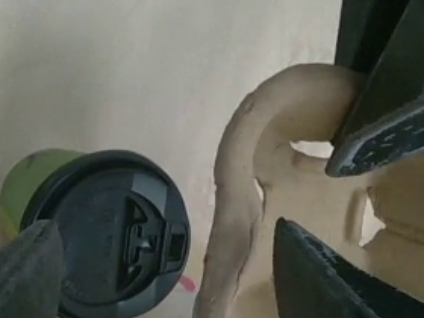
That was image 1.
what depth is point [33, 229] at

0.131 meters

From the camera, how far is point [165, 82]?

0.424 meters

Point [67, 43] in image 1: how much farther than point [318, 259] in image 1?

0.266 meters

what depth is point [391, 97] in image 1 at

0.145 meters

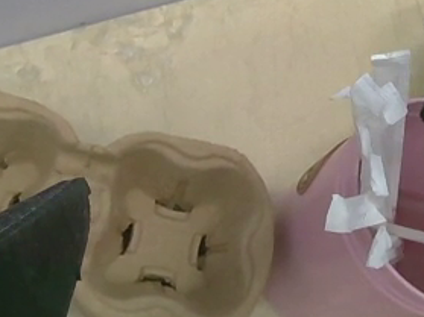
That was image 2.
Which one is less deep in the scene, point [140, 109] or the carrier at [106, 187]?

The carrier at [106, 187]

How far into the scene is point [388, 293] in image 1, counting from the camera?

0.097 meters

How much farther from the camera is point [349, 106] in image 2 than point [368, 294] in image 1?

0.364 meters

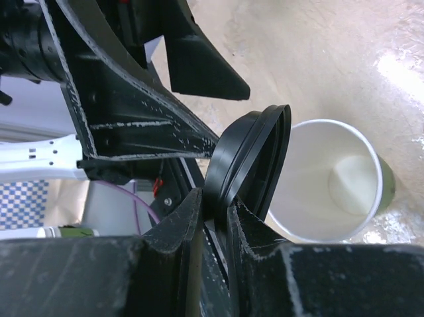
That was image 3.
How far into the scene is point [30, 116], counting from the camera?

0.650 meters

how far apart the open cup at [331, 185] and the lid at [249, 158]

0.200 meters

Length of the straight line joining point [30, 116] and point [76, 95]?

0.649 meters

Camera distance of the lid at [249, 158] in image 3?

0.118 meters

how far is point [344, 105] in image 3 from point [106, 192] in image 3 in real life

0.619 meters

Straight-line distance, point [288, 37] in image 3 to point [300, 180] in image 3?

0.193 meters

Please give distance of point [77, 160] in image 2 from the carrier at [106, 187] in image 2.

0.021 meters

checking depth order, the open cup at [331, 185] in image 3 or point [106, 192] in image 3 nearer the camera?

The open cup at [331, 185] in image 3

